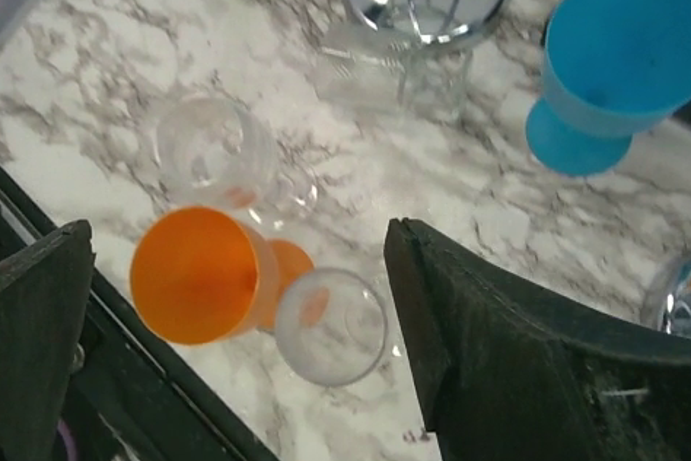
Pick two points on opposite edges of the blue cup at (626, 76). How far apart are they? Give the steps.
Real size: about 8.1 cm
Endpoints: (562, 1), (661, 118)
Size in pixels = sqrt((661 - 562)^2 + (118 - 1)^2) = 153 px
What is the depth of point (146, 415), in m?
0.498
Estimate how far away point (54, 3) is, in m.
0.647
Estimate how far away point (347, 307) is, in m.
0.263
